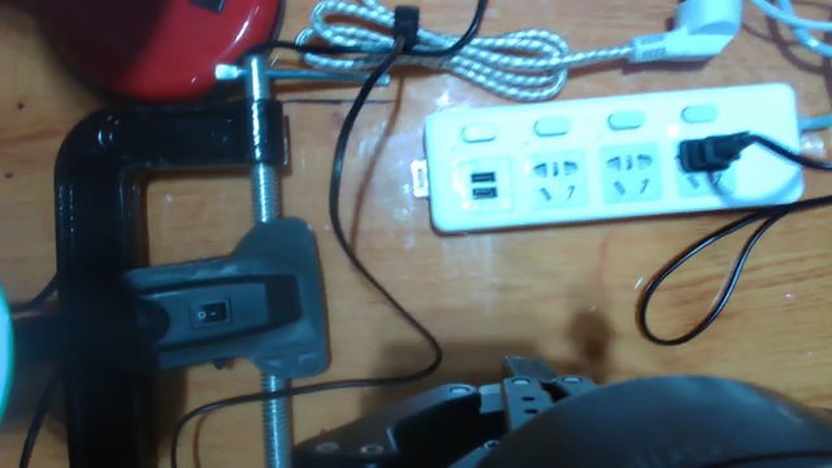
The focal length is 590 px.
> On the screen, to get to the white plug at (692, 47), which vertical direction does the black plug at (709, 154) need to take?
Up.
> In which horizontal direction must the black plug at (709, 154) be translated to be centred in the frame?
Left.
